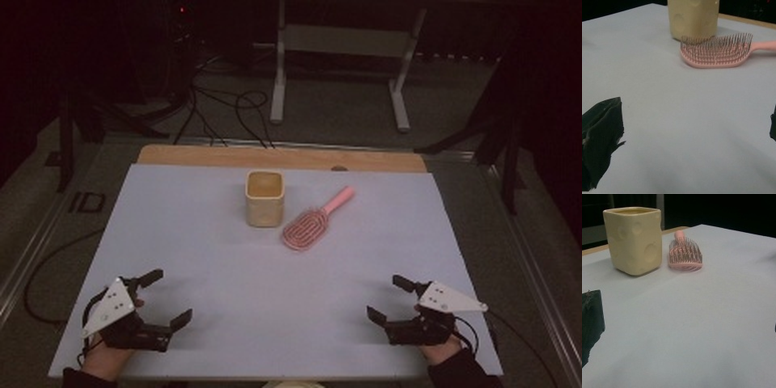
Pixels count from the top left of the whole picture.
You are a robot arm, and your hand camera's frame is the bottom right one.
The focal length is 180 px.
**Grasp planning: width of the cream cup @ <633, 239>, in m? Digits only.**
0.098

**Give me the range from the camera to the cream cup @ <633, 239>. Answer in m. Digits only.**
0.288

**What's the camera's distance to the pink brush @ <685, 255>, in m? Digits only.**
0.356

